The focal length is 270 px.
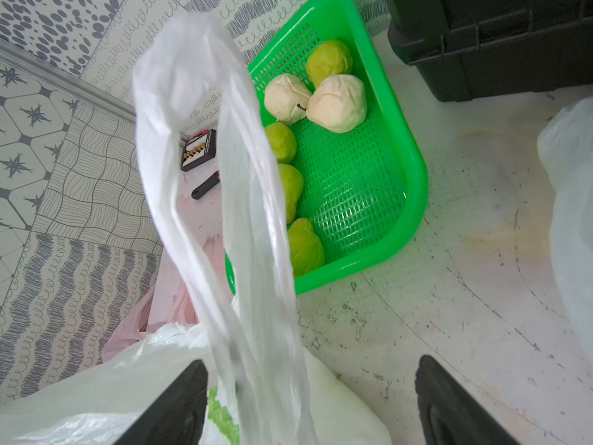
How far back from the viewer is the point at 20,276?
0.575 m

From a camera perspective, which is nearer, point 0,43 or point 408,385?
point 408,385

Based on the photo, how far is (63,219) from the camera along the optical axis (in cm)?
63.3

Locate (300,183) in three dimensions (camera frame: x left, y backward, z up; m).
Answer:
(-0.008, -0.399, 0.054)

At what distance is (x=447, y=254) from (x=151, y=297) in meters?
0.712

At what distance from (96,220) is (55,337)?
25.1cm

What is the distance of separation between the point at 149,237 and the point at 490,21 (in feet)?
2.683

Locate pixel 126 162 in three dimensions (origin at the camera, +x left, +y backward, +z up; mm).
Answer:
(456, -742, 152)

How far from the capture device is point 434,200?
293mm

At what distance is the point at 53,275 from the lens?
2.011 ft

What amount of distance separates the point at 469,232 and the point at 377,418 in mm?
203

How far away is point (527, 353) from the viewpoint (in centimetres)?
21.5

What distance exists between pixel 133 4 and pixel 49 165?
394 millimetres

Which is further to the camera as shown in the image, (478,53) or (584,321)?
(478,53)

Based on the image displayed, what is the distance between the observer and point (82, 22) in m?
0.510

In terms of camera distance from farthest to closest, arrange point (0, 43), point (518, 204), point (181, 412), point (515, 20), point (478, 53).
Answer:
point (0, 43) > point (518, 204) > point (478, 53) > point (515, 20) > point (181, 412)

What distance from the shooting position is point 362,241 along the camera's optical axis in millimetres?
339

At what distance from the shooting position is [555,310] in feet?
0.687

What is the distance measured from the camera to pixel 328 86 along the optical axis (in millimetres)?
345

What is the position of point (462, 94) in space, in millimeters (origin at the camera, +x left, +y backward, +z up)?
(-180, -279, 129)

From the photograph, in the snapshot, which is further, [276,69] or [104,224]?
[104,224]

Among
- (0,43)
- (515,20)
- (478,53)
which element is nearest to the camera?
(515,20)

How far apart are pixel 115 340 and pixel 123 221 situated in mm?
276
